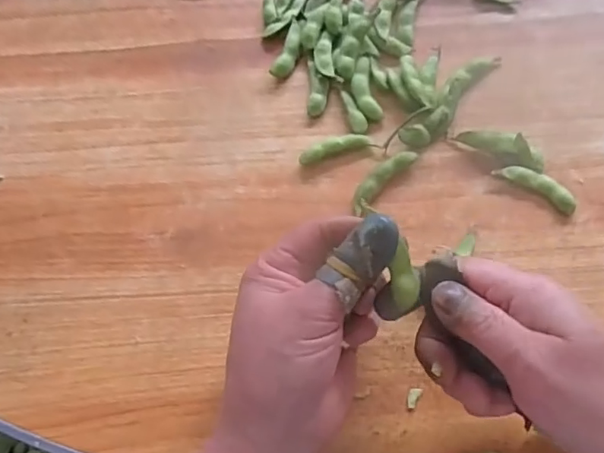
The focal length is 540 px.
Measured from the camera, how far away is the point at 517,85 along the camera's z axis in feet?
1.220

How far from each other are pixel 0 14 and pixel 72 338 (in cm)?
27.1

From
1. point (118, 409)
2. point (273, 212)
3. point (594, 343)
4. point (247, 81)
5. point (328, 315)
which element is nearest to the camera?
point (594, 343)

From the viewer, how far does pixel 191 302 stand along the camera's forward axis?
341 millimetres

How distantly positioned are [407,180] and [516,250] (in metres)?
0.084

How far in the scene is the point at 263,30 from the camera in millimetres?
425

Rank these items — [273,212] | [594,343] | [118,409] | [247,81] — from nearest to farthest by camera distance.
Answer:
[594,343]
[118,409]
[273,212]
[247,81]

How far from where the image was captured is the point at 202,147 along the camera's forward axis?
1.261 feet

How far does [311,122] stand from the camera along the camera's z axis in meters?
0.386

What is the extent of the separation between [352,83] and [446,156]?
8.4cm

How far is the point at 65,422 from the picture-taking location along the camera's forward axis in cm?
32.0

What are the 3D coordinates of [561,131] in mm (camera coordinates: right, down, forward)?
(178, -65, 353)

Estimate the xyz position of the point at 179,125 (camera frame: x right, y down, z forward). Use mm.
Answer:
(-82, -68, 395)

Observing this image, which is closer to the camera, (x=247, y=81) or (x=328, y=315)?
(x=328, y=315)

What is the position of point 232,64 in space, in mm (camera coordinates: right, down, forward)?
(-48, -117, 415)

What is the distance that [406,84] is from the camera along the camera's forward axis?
371 mm

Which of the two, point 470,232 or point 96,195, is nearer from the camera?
point 470,232

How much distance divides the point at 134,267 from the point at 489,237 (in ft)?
0.744

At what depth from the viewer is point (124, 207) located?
0.373m

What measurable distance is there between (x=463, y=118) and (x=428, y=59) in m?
0.056

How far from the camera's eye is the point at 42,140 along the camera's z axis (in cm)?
40.4

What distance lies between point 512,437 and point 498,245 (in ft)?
0.384
